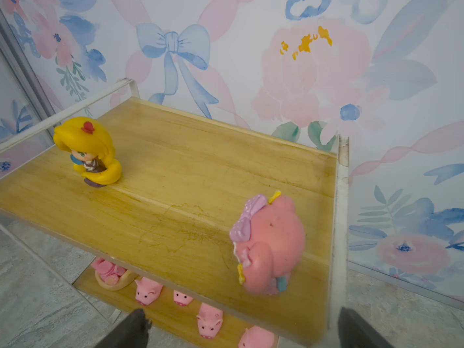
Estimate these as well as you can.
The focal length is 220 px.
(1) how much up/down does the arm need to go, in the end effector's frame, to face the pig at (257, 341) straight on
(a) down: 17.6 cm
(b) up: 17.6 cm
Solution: (a) down: 17.6 cm
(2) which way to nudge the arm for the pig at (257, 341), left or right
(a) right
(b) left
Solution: (a) right
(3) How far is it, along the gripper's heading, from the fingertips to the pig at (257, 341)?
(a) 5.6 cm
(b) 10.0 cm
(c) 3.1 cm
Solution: (b) 10.0 cm
